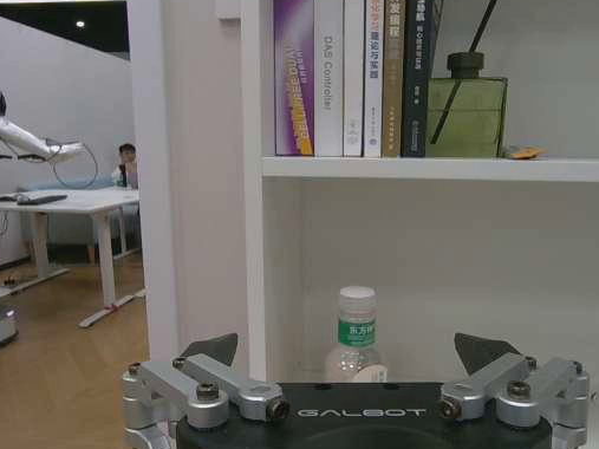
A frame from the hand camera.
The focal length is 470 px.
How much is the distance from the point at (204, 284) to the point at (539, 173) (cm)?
53.1
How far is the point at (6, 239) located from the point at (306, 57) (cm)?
434.0
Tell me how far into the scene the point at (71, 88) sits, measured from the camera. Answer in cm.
470.8
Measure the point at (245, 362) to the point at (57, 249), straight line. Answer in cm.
431.8
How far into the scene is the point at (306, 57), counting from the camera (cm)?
49.1
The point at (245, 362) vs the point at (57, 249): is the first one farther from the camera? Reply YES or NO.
NO
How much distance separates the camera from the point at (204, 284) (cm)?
76.5
